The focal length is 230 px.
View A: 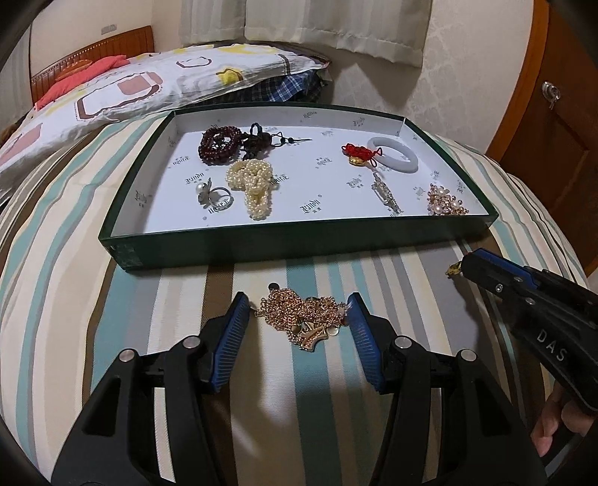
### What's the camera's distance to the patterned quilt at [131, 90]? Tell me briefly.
It's 15.2 inches away.

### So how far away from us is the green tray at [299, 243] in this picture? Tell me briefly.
5.3 inches or so.

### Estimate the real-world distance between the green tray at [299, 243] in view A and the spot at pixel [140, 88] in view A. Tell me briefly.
They're about 25.6 inches apart.

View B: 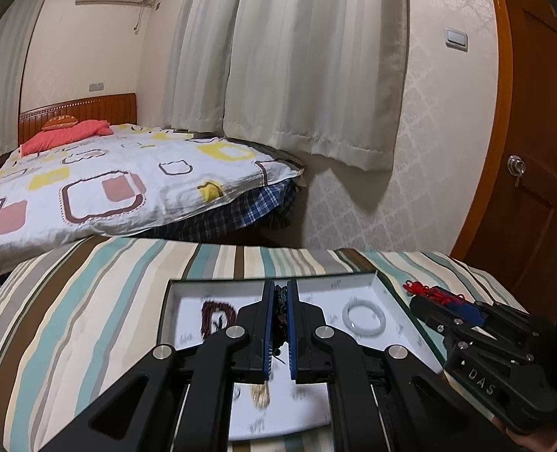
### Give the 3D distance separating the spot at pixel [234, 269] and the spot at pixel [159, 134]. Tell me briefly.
~53.6 inches

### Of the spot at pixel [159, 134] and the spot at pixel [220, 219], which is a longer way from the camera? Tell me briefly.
The spot at pixel [159, 134] is farther.

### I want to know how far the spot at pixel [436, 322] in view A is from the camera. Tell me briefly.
About 5.1 inches from the camera.

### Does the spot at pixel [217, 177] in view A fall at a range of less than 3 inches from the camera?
No

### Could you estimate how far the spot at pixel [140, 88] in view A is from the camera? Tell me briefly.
About 15.8 inches from the camera.

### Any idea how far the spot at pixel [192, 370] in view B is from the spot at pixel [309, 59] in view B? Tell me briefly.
About 38.5 inches.

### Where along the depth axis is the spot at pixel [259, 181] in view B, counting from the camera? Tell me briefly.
It's roughly 33.2 inches from the lens.

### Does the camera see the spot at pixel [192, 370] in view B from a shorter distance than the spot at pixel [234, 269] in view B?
Yes

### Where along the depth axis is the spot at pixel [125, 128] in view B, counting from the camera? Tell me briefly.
Estimated at 68.4 inches.

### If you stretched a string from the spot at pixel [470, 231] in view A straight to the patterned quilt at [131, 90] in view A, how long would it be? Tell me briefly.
I'd say 29.6 inches.

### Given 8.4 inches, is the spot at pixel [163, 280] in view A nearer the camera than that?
Yes

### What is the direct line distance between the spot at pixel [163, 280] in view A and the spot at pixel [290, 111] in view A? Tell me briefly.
About 9.6 inches.

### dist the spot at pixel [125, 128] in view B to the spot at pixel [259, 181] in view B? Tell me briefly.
Around 71.7 inches.

